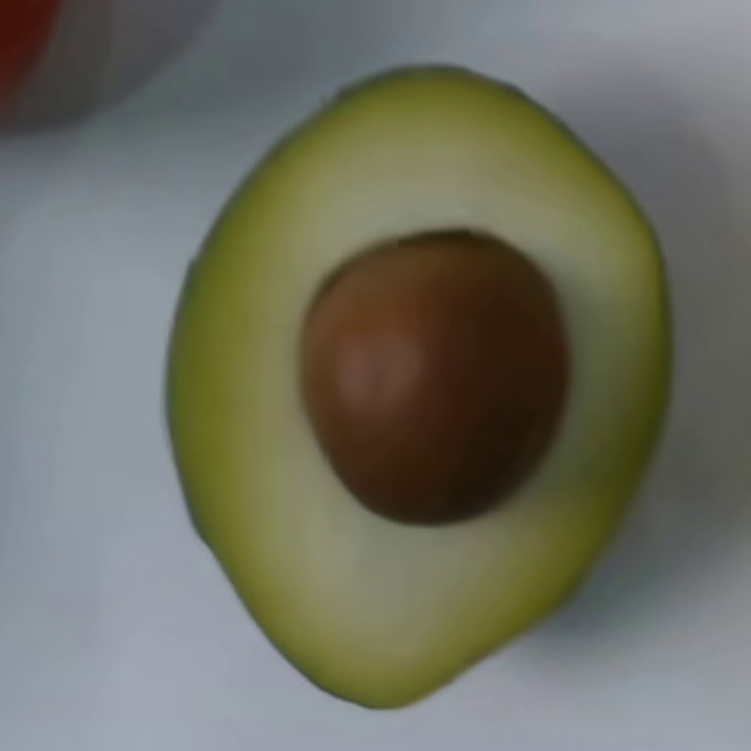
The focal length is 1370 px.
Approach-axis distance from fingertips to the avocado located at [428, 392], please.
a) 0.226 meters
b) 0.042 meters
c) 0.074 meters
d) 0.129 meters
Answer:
b
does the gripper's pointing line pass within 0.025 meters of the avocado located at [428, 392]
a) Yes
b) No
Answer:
a
